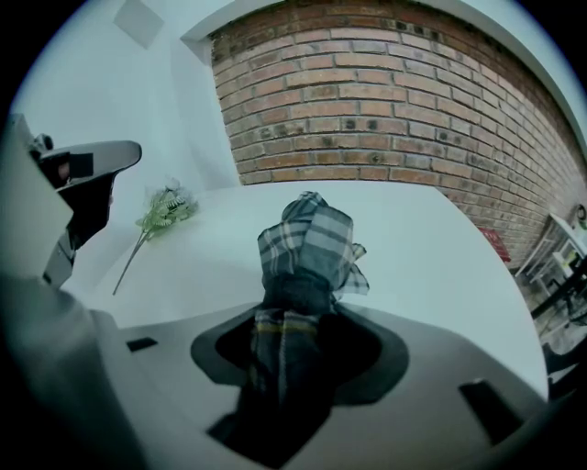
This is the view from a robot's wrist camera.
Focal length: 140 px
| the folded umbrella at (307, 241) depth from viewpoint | 0.089 m |
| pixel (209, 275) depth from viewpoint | 0.150 m |
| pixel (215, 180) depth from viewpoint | 0.500 m |
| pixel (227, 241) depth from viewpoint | 0.199 m |
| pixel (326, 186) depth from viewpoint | 0.320 m |
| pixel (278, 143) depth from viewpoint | 0.489 m |
